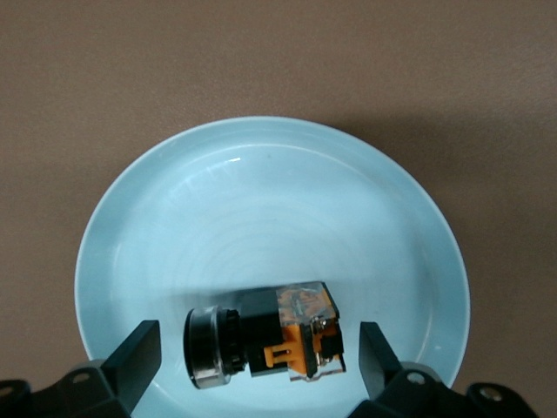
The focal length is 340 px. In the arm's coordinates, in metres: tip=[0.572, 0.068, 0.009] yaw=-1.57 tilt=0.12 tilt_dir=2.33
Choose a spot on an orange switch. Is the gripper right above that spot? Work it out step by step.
Orange switch: pixel (270, 334)
Where the gripper would land: (260, 340)
Error right in the image: about 0.008 m
Error up in the image: about 0.014 m
Image right, in the arm's axes = (cos(yaw), sin(yaw)) = (cos(-1.57), sin(-1.57)) = (0.001, -1.000)
Image up, in the arm's axes = (-sin(yaw), cos(yaw)) = (1.000, 0.001)
Move = error right * image right + error up * image up = 0.008 * (0.001, -1.000) + 0.014 * (1.000, 0.001) = (0.014, -0.008) m
New position = tip + move = (0.572, 0.068) + (0.014, -0.008) = (0.586, 0.060) m
Distance to move = sqrt(0.014^2 + (-0.008)^2) = 0.016 m
Lined up (within 0.02 m)? 0.016 < 0.02, so yes
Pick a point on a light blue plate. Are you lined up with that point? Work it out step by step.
Light blue plate: pixel (260, 191)
Where the gripper would land: (260, 340)
Error right in the image: about 0.001 m
Error up in the image: about 0.072 m
Image right, in the arm's axes = (cos(yaw), sin(yaw)) = (cos(-1.57), sin(-1.57)) = (0.001, -1.000)
Image up, in the arm's axes = (-sin(yaw), cos(yaw)) = (1.000, 0.001)
Move = error right * image right + error up * image up = 0.001 * (0.001, -1.000) + 0.072 * (1.000, 0.001) = (0.072, -0.001) m
New position = tip + move = (0.572, 0.068) + (0.072, -0.001) = (0.644, 0.067) m
Distance to move = sqrt(0.072^2 + (-0.001)^2) = 0.072 m
Lined up (within 0.02 m)? 0.072 >= 0.02, so no
